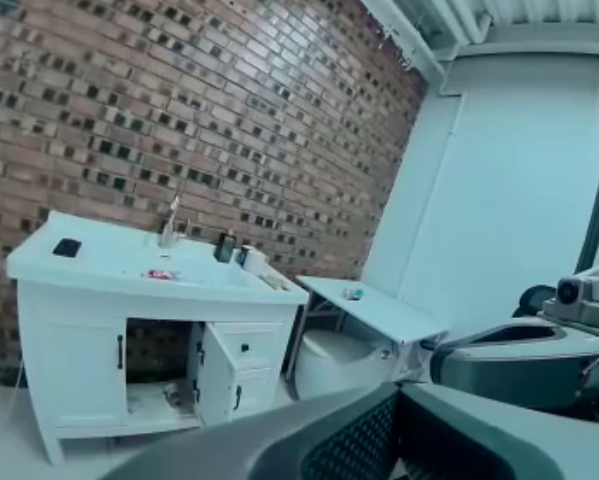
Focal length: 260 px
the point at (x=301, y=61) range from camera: 51.6 inches.
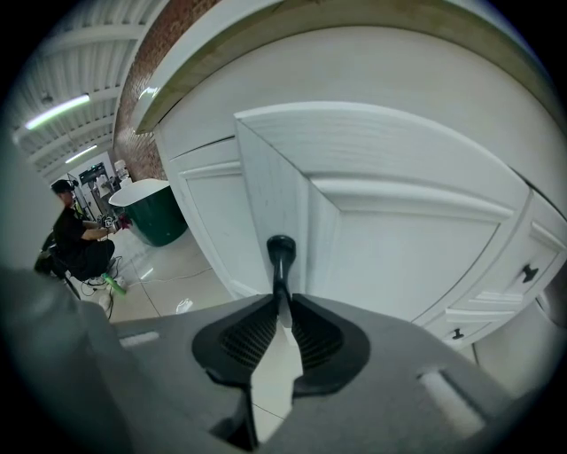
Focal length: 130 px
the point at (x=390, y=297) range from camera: 6.4 inches.
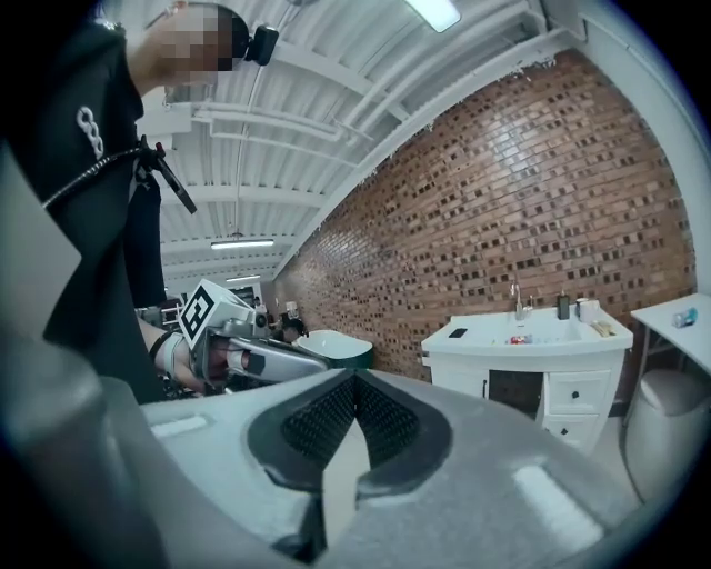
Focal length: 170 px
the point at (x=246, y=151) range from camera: 53.1 inches.
